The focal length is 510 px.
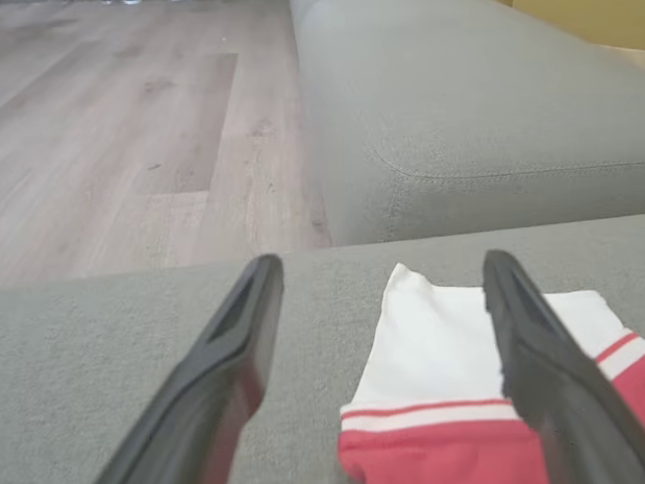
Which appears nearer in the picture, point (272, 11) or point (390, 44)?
point (390, 44)

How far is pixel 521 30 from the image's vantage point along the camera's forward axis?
0.966 m

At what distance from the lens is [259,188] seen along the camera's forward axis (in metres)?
1.227

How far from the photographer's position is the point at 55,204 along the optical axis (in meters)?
1.189

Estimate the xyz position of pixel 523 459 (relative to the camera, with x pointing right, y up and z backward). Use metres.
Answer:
(0.084, -0.091, -0.207)

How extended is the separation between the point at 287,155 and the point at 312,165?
87mm

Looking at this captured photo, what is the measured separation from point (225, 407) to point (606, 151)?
2.003 feet

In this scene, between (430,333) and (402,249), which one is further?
(402,249)

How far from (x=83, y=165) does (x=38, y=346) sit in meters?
1.147

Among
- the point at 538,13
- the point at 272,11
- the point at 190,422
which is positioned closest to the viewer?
the point at 190,422

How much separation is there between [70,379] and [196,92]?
65.00 inches

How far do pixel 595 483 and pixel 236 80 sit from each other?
1969 millimetres

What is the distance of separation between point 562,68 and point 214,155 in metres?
0.899

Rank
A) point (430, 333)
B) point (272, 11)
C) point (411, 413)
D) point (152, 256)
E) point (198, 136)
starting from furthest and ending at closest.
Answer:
1. point (272, 11)
2. point (198, 136)
3. point (152, 256)
4. point (430, 333)
5. point (411, 413)

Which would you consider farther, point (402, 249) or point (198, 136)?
point (198, 136)

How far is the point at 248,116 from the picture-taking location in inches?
63.27

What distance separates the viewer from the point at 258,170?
1301 millimetres

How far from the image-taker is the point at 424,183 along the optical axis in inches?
21.69

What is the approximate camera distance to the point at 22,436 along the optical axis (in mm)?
259

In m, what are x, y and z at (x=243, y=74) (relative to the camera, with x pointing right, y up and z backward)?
(-0.298, 0.638, -1.959)

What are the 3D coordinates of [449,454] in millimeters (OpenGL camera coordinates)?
(53, -88, -209)

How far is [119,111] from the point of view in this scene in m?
1.658

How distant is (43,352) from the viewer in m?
0.311
